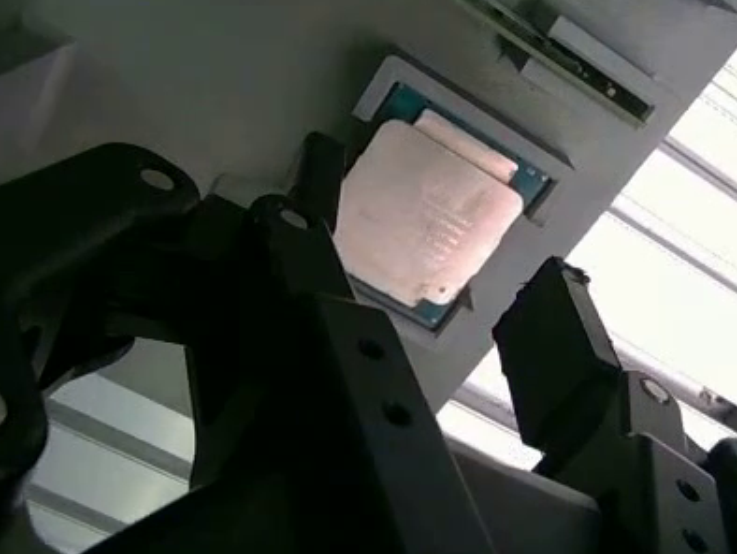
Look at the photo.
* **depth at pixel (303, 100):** 192 mm
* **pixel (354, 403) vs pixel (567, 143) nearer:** Pixel (354, 403)
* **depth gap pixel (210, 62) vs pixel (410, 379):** 103 mm
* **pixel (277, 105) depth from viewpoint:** 193 mm
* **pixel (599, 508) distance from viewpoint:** 93 mm
